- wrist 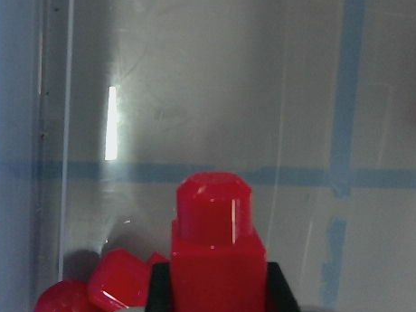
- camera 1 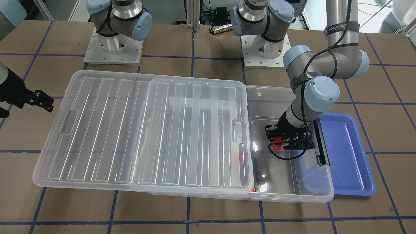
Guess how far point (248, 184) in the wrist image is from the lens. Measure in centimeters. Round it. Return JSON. {"value_cm": 21}
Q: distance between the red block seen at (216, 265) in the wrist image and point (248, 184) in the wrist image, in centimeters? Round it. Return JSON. {"value_cm": 8}
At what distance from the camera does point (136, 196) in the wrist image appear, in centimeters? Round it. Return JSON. {"value_cm": 21}
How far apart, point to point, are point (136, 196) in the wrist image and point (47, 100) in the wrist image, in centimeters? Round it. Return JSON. {"value_cm": 6}
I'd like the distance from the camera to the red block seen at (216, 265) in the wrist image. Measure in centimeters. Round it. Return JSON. {"value_cm": 13}
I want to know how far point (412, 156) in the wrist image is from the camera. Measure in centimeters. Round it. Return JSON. {"value_cm": 22}
